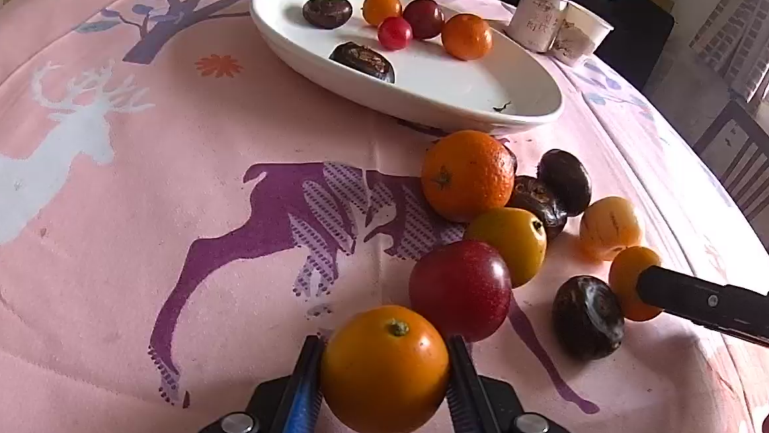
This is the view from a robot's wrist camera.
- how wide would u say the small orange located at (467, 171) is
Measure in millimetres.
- 44 mm
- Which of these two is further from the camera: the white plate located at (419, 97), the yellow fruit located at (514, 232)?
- The white plate
